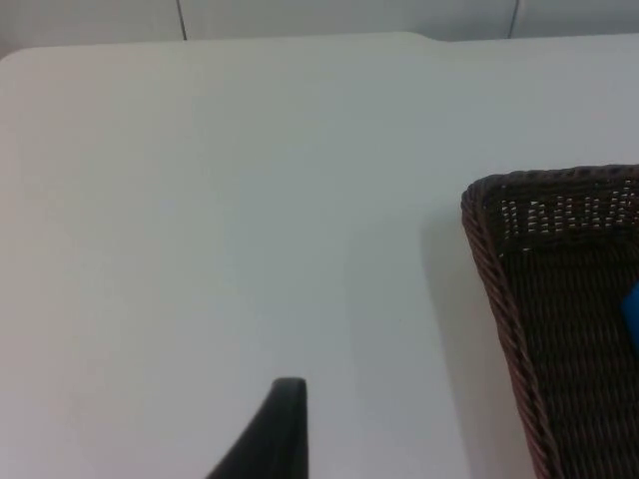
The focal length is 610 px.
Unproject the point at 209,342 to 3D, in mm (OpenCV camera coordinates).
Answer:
(-85, 69, 459)

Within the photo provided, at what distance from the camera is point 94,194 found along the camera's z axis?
56.4 centimetres

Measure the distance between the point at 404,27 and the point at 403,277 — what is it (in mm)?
386

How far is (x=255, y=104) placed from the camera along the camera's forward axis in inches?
25.77

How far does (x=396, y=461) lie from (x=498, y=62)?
0.492m

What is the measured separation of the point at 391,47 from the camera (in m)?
0.729

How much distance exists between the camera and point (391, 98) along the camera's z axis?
66.3 cm

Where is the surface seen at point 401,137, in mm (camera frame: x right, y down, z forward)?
(79, -114, 619)

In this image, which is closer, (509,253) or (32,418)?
(32,418)

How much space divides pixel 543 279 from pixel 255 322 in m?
0.230

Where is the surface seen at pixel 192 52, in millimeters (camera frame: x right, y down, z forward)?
(-154, -232, 721)

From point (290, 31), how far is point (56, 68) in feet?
0.889

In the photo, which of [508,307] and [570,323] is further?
[570,323]

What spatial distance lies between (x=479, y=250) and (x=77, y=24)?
54.3 centimetres

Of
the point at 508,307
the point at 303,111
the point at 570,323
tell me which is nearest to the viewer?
the point at 508,307

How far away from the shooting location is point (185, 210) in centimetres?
55.1

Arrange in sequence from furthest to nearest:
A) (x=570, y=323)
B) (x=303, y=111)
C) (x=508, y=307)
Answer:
(x=303, y=111), (x=570, y=323), (x=508, y=307)

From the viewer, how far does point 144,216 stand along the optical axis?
1.791ft

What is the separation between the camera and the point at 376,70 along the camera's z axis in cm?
69.8

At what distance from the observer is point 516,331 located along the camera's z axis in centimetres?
39.0

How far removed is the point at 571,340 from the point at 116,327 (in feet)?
1.114

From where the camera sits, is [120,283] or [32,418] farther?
[120,283]

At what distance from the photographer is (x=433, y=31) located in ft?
2.481
